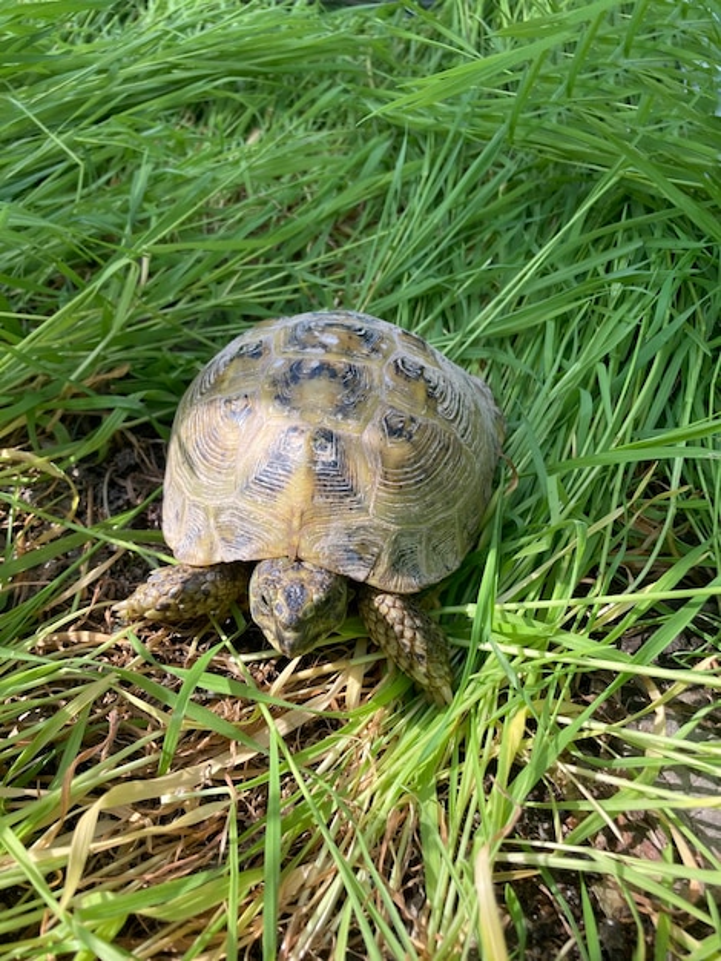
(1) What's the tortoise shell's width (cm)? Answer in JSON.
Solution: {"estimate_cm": 13.0}
